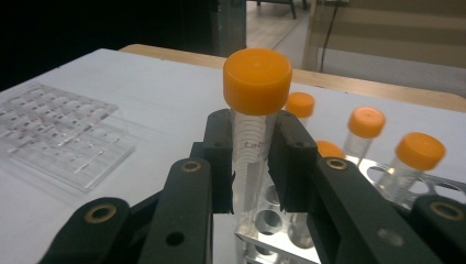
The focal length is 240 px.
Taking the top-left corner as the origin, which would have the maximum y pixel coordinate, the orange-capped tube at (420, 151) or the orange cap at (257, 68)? the orange-capped tube
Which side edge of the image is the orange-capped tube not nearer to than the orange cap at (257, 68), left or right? left
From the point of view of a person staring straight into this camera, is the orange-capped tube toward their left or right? left
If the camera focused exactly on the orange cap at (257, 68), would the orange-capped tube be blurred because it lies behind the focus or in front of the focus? behind the focus
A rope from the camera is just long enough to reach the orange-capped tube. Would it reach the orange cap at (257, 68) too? yes
